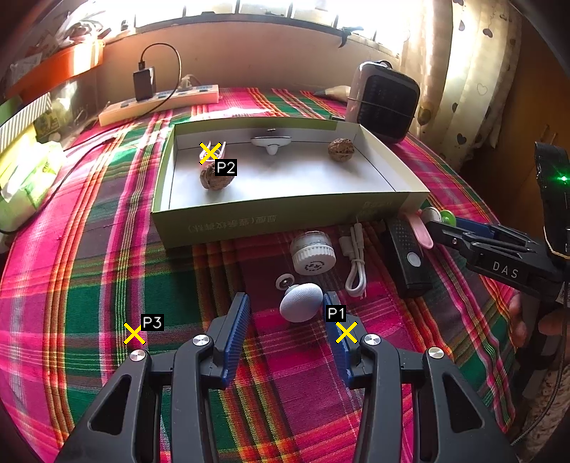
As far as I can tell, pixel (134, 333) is 10.1 centimeters from the camera.
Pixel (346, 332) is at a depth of 8.1 centimeters.
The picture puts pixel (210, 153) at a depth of 19.8 centimeters.
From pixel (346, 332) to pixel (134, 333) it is 11.9 centimeters.
